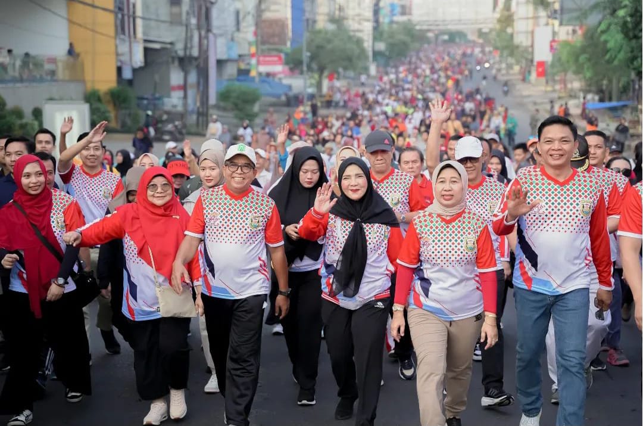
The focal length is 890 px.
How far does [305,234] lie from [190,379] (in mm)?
1966

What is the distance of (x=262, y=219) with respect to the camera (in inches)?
237

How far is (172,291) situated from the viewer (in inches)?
239

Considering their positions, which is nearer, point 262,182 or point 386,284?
point 386,284

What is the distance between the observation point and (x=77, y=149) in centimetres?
738

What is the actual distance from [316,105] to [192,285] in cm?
4541

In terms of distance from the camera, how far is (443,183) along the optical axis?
548 cm

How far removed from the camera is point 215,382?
7.09 metres

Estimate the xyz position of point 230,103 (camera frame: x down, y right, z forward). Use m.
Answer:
(-5.60, -4.64, 45.28)

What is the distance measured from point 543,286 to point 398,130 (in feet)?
95.4

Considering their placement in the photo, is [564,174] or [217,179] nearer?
[564,174]

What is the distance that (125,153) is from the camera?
12375 mm

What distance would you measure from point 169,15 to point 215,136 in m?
13.4

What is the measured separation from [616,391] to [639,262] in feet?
8.69

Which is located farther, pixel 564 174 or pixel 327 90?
pixel 327 90

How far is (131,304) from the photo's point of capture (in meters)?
6.20

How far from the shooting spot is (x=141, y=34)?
1662 inches

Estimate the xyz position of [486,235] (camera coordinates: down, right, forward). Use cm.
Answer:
(14, 101, 543)

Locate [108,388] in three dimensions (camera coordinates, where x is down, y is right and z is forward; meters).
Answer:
(1.41, -1.72, 7.16)

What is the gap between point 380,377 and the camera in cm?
586

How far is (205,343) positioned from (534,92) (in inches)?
2746

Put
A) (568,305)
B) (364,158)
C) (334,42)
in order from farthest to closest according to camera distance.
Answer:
(334,42) → (364,158) → (568,305)

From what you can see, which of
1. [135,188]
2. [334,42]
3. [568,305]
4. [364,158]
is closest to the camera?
[568,305]
